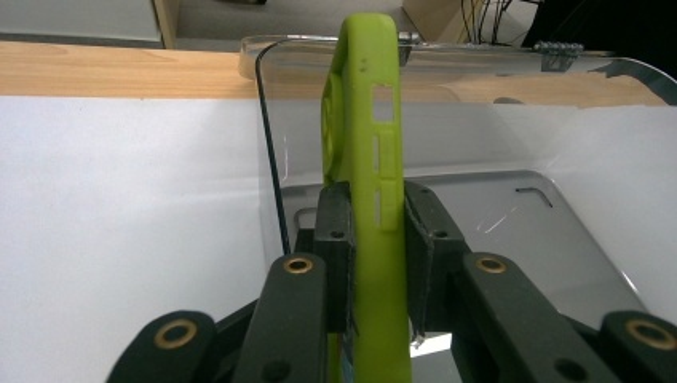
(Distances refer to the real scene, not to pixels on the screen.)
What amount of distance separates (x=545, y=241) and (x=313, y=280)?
21.9cm

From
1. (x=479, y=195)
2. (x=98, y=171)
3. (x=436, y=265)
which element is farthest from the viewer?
(x=479, y=195)

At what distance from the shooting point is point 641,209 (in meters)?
0.27

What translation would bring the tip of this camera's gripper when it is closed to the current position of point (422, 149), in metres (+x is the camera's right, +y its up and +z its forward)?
(0.053, 0.038, 0.148)

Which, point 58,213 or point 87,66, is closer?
point 58,213

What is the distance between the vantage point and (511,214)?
24.1 cm

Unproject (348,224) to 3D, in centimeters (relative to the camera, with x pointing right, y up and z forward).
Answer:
(0.3, -0.8, 8.4)

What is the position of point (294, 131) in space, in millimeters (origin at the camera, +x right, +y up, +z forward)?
(-32, 43, 252)

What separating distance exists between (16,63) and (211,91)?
0.15 meters

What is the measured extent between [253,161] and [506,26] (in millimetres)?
2103

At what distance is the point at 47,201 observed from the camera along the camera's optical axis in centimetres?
18.5

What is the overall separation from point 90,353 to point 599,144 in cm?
40.0

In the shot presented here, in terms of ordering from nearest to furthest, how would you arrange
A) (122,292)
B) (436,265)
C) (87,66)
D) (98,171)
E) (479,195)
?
(436,265)
(122,292)
(98,171)
(479,195)
(87,66)

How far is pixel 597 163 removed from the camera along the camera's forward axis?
11.66 inches

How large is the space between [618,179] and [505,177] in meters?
0.11

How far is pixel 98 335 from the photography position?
15.1 centimetres

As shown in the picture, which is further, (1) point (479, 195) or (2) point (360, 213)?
(1) point (479, 195)

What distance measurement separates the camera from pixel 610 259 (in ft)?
0.76

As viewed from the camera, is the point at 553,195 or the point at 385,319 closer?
the point at 385,319

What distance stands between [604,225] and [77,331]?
327 millimetres

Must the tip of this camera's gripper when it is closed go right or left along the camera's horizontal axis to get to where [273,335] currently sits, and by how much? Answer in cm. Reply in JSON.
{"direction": "left", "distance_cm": 2.1}

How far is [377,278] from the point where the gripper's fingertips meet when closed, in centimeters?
2.8

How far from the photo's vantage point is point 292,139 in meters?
0.25

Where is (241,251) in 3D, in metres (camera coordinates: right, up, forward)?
(-0.052, -0.033, 0.188)

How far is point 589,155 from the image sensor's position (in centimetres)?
30.1

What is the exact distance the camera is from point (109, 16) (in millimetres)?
1123

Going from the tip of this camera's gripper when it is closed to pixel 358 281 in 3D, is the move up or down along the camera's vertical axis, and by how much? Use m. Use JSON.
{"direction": "down", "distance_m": 0.017}
